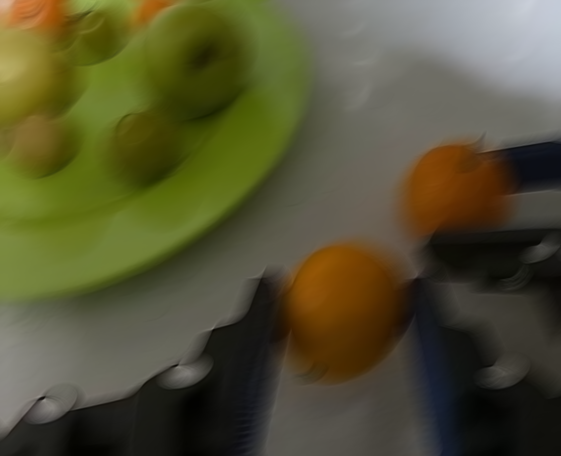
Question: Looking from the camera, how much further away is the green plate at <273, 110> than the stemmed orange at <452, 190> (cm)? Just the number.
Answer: 4.1

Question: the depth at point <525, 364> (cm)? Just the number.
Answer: 14.1

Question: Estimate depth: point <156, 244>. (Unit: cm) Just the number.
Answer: 15.2

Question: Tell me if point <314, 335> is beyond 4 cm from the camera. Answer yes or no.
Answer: yes

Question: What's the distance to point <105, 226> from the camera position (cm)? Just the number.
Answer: 16.2

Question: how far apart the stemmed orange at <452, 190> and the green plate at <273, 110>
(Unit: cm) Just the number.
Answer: 8.1

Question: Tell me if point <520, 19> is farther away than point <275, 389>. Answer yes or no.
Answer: yes

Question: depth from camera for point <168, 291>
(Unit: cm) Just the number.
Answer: 16.2

